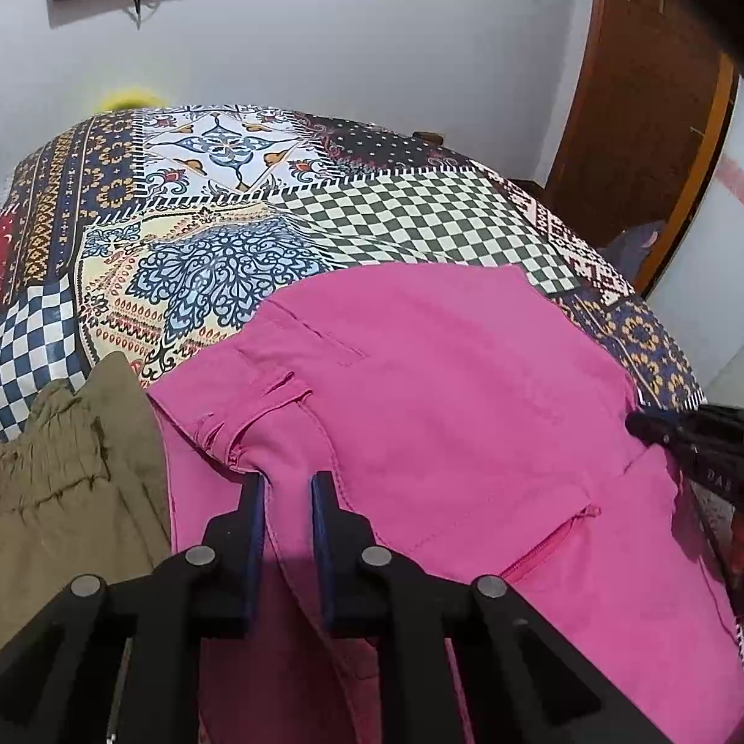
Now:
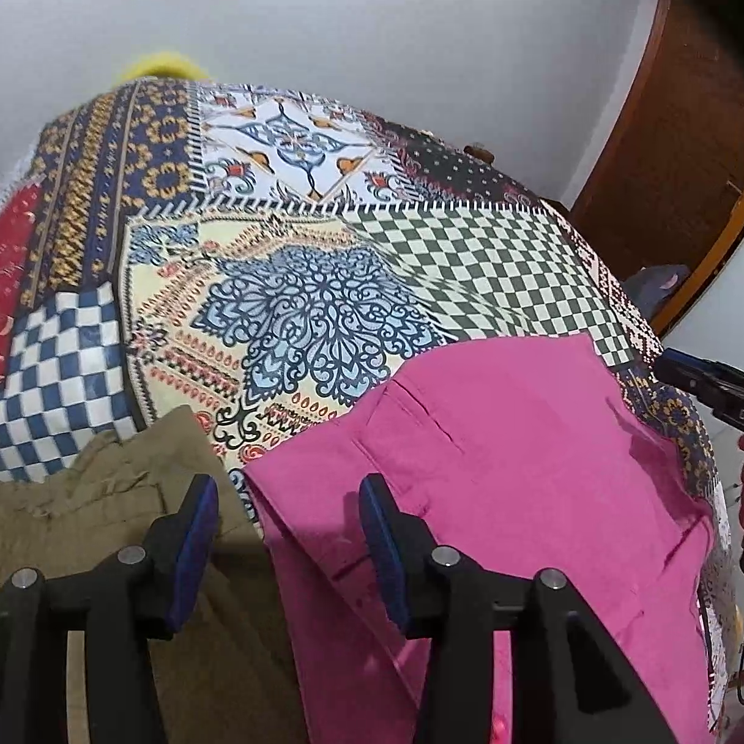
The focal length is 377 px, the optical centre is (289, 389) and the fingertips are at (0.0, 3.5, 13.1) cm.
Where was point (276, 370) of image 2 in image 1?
[188, 313]
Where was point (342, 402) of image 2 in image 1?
[237, 327]
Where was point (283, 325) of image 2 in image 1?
[193, 279]
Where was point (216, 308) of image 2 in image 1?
[144, 276]
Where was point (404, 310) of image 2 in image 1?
[296, 252]
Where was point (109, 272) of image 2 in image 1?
[67, 266]
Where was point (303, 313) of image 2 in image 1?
[209, 267]
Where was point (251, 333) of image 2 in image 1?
[171, 291]
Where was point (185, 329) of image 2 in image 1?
[121, 296]
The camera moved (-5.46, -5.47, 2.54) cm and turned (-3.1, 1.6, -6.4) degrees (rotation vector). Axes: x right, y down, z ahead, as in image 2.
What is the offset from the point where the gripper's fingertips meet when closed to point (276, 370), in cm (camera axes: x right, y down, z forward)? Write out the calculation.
Match in image 1: (188, 313)
Lens distortion: small
Corrected for the turn = (188, 313) rotated by (3.1, -1.6, 6.4) degrees = (186, 279)
Parallax in y = 279 - 370 = -91 px
Pixels from centre = 279 - 389 = -110 px
Depth = (focal length * move down - pixels from centre * move ahead) / parallax = (377 * (-5.47) - (-110) * 2.54) / (-91) = (-2062.19 - (-279.4)) / (-91) = -1782.79 / (-91) = 19.6 cm
Right of the camera = (x - centre x) * depth / focal length = (276 - 289) * 19.6 / 377 = -0.7 cm
Down from the camera = (y - centre y) * depth / focal length = (370 - 389) * 19.6 / 377 = -1.0 cm
From the fingertips = (right, down, depth) - fingertips = (-0.7, -1.0, 19.6) - (0.0, 3.5, 13.1) = (-0.7, -4.5, 6.5) cm
Between the fingers? no
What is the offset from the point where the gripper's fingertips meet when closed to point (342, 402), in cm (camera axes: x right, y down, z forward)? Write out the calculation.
Match in image 1: (237, 327)
Lens distortion: small
Corrected for the turn = (237, 327) rotated by (3.1, -1.6, 6.4) degrees = (234, 299)
Parallax in x = 234 - 342 = -108 px
Pixels from centre = 234 - 289 = -55 px
Depth = (focal length * move right - pixels from centre * move ahead) / parallax = (377 * (-5.46) - (-55) * 2.54) / (-108) = (-2058.42 - (-139.7)) / (-108) = -1918.72 / (-108) = 17.8 cm
Right of the camera = (x - centre x) * depth / focal length = (342 - 289) * 17.8 / 377 = 2.5 cm
Down from the camera = (y - centre y) * depth / focal length = (402 - 389) * 17.8 / 377 = 0.6 cm
From the fingertips = (right, down, depth) - fingertips = (2.5, 0.6, 17.8) - (0.0, 3.5, 13.1) = (2.5, -2.9, 4.7) cm
Between the fingers? no
